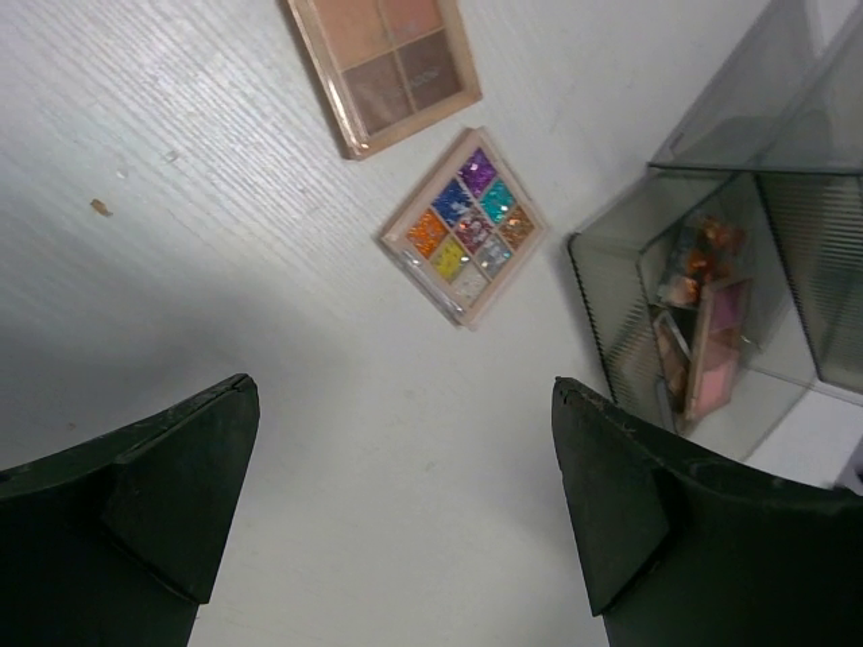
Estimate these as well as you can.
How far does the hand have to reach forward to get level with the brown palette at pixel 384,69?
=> 13.2 cm in the pointing direction.
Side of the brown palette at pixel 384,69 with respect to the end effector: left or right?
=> Left, as far as I can tell.
